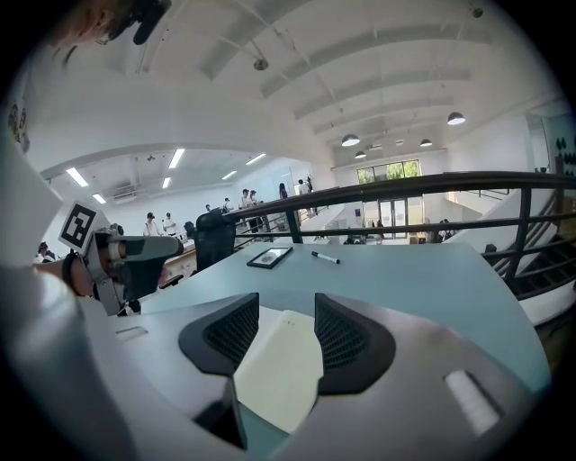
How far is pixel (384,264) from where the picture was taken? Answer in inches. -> 15.3in from the camera.
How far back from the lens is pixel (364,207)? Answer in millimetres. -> Somewhere near 6112mm.
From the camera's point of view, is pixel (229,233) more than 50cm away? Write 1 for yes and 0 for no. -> 1
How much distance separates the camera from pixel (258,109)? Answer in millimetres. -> Close to 2592mm.
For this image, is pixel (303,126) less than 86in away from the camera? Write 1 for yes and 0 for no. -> 0
